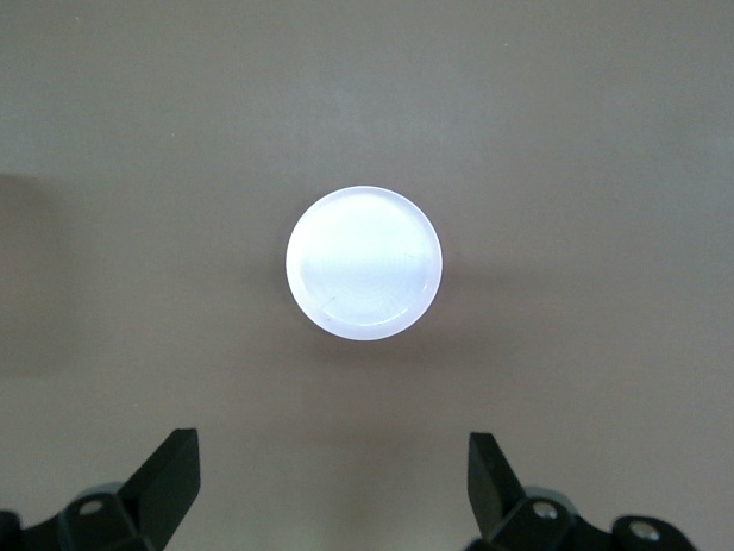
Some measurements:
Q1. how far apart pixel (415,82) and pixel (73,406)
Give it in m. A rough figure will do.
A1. 0.60 metres

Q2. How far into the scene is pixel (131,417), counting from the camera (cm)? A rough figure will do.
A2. 60 centimetres

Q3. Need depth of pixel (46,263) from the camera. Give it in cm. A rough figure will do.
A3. 57 centimetres

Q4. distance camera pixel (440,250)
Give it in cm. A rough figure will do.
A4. 56 centimetres

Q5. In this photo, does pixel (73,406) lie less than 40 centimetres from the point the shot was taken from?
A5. nope

